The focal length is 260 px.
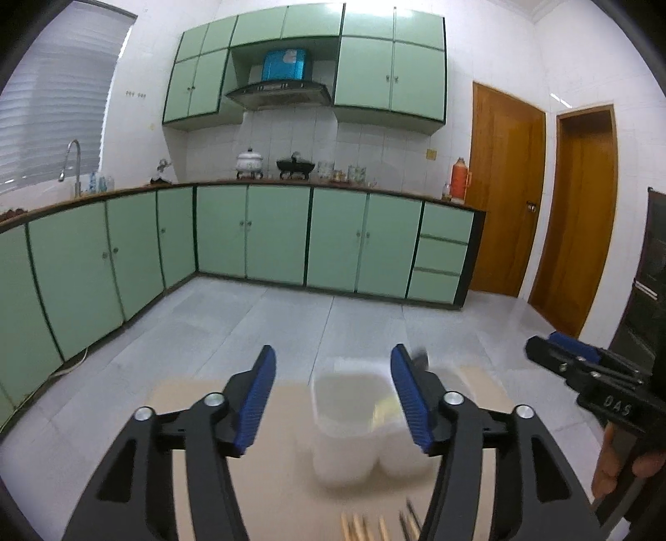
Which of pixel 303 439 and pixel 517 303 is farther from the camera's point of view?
pixel 517 303

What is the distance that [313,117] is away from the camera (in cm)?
184.4

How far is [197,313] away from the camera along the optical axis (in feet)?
4.640

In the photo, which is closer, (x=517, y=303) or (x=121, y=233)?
(x=121, y=233)

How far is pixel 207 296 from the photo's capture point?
1650 millimetres

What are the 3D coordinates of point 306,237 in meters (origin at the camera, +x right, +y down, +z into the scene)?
(-0.181, -0.313, 1.719)

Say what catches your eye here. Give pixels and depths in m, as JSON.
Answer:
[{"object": "beige table", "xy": [187, 391], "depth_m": 0.306}, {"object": "pale fork", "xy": [384, 411], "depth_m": 0.189}, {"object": "white two-compartment utensil holder", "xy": [353, 423], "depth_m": 0.172}]

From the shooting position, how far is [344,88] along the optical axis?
1.369 meters

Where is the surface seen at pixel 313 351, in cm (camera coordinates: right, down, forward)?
(-9.7, 33.9, 123.7)

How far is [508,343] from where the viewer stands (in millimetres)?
1388

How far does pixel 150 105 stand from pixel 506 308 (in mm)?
3600

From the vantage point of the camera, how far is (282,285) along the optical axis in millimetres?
1930

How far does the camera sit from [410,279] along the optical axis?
1731 mm

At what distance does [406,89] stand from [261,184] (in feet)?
3.987

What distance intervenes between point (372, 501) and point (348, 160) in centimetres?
217.1

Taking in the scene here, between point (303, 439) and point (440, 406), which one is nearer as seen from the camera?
point (440, 406)

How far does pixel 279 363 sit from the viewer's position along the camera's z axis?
3.690 feet

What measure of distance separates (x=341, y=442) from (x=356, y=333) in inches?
49.49
